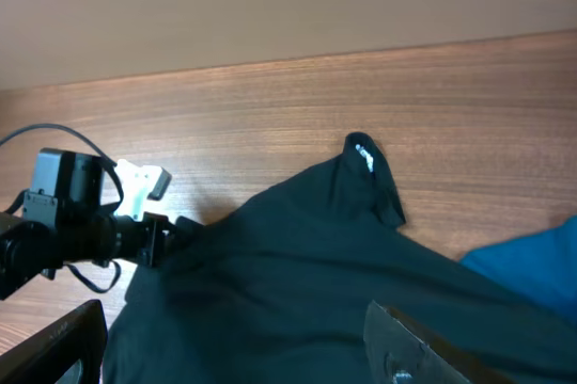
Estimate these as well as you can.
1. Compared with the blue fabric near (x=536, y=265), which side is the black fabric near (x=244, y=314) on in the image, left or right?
left
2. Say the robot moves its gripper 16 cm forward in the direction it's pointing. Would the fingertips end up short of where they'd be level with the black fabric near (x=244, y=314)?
yes
